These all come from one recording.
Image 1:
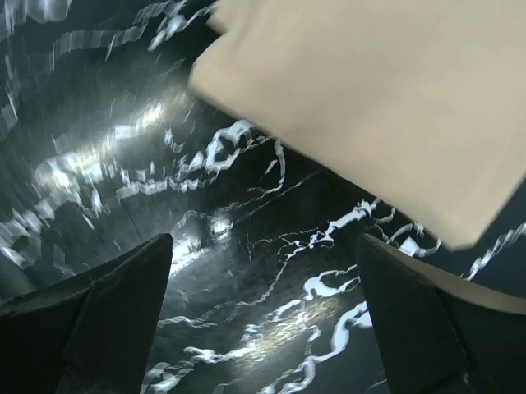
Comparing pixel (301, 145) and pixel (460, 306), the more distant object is pixel (301, 145).
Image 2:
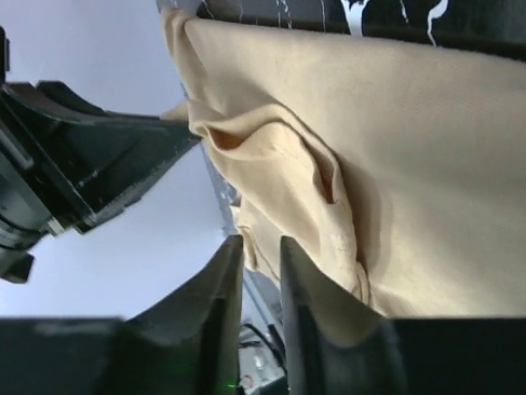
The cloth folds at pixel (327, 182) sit 179mm from the camera.
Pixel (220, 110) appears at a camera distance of 296mm.
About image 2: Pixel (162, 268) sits 759mm from the camera.
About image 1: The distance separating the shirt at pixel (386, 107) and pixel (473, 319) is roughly 184mm.
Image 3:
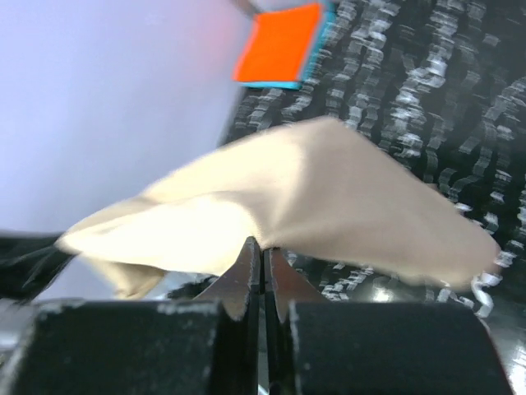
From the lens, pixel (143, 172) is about 854mm away.
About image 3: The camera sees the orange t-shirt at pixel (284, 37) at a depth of 831mm.
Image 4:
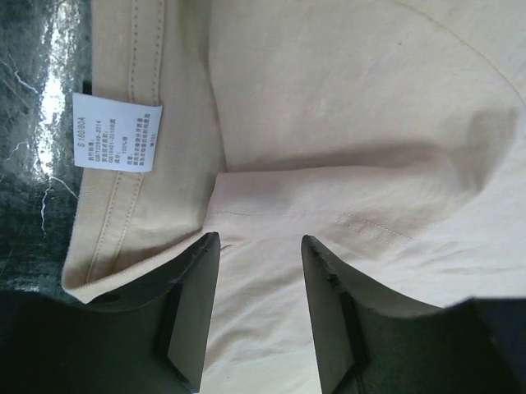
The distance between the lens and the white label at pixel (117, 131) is 128mm.
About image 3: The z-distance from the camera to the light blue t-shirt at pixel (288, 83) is 790mm.
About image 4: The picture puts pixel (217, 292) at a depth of 205mm.
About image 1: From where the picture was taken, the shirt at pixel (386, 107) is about 222mm away.
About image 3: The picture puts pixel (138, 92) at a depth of 787mm.
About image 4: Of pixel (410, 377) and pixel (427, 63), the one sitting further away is pixel (427, 63).
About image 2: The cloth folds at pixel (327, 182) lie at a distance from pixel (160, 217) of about 546mm.
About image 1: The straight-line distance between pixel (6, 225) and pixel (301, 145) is 224mm.
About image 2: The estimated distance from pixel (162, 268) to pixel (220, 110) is 522mm.
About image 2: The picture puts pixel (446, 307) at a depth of 138mm.
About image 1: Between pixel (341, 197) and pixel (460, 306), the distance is 175mm.
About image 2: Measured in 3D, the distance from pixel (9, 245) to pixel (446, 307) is 276mm.
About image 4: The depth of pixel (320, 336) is 106mm.
